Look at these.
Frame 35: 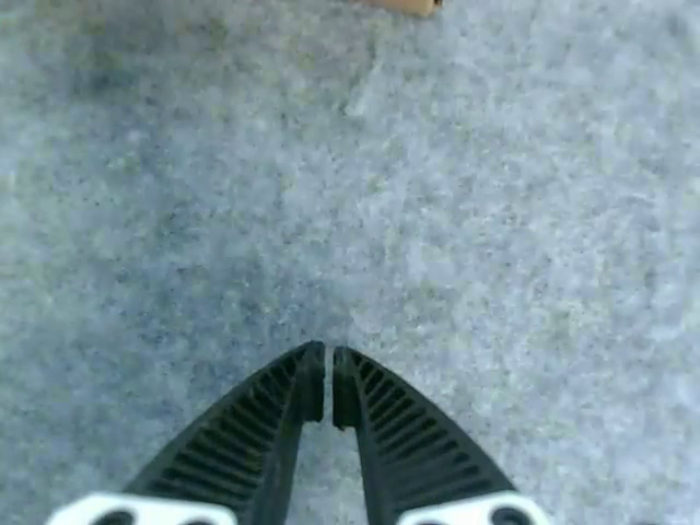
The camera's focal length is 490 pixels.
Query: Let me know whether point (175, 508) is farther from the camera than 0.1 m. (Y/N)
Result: N
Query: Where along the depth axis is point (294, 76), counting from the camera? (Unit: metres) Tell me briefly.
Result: 0.147 m from the camera.
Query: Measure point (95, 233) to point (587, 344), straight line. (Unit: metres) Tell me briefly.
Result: Straight line: 0.141 m.
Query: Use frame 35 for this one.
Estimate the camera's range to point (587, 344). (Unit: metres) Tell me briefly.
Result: About 0.134 m from the camera.
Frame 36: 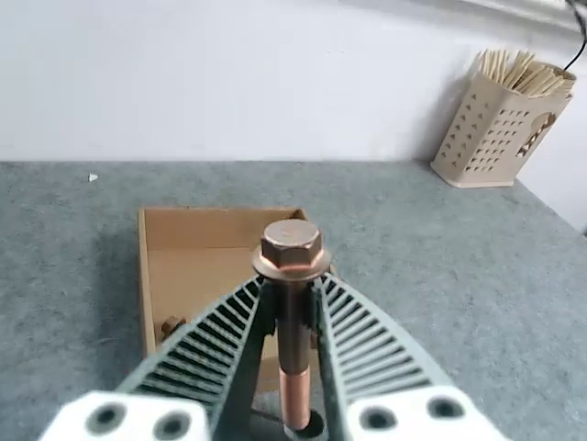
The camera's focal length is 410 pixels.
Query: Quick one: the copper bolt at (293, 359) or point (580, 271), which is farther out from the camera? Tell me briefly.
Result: Point (580, 271) is more distant.
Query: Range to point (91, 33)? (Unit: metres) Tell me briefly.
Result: It's roughly 0.379 m from the lens.
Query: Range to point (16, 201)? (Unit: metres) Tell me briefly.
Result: About 0.380 m from the camera.
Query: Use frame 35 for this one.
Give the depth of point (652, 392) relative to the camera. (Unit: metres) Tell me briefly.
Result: About 0.131 m.
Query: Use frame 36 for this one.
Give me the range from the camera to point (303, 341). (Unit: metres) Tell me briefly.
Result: 0.123 m or so.
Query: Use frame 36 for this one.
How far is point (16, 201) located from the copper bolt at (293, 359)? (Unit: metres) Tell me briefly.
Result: Roughly 0.364 m.
